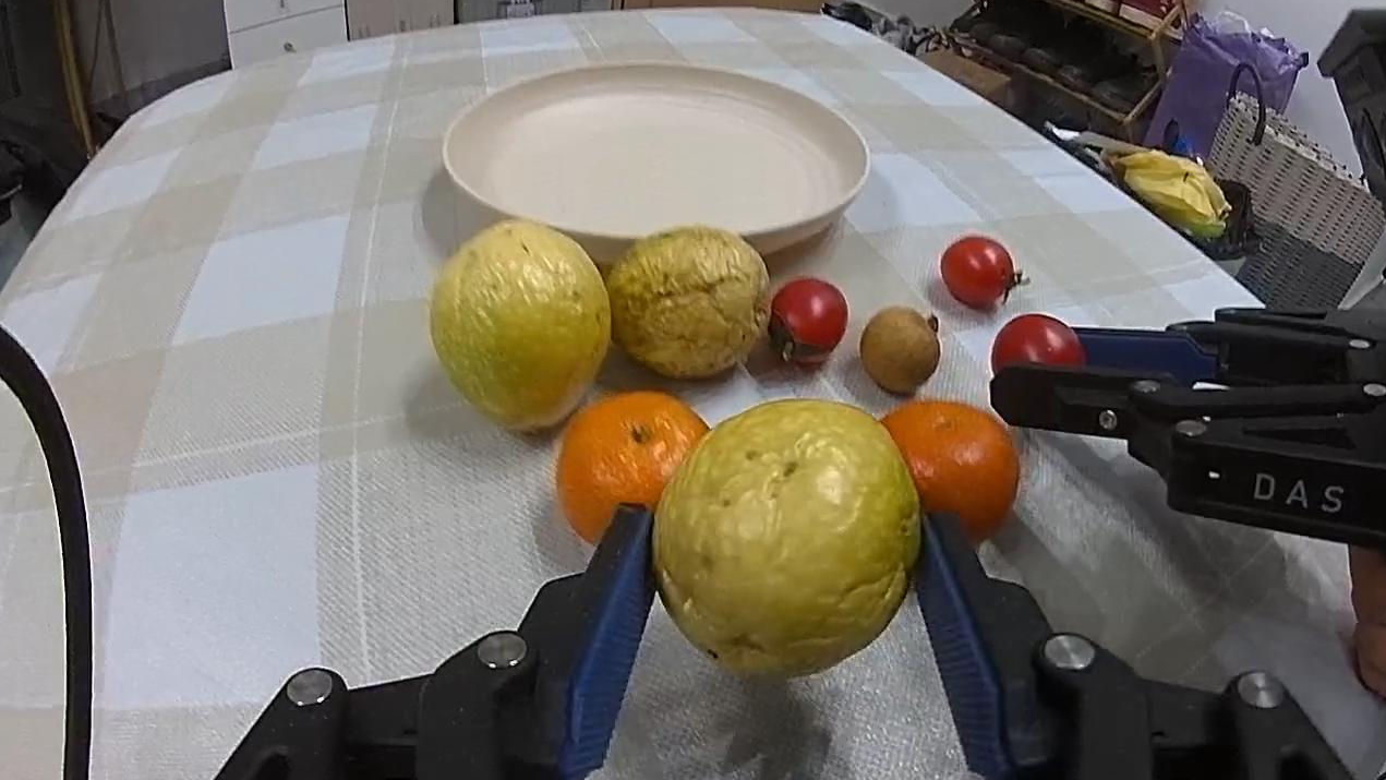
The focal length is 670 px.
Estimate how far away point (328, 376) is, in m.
0.22
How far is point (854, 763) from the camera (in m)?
0.15
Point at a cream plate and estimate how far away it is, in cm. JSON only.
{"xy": [617, 153], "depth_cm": 37.1}
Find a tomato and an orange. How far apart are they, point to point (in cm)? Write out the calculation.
Tomato: at (811, 315), depth ≈ 25.2 cm
Orange: at (624, 447), depth ≈ 17.5 cm
Difference across the image ≈ 6.6 cm
Depth difference = 25.2 - 17.5 = 7.7 cm
Total distance = sqrt(difference across the image^2 + depth difference^2) = sqrt(6.6^2 + 7.7^2) = 10.1 cm
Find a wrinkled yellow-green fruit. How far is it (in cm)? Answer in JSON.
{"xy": [787, 531], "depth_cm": 11.0}
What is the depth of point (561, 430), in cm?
22.2
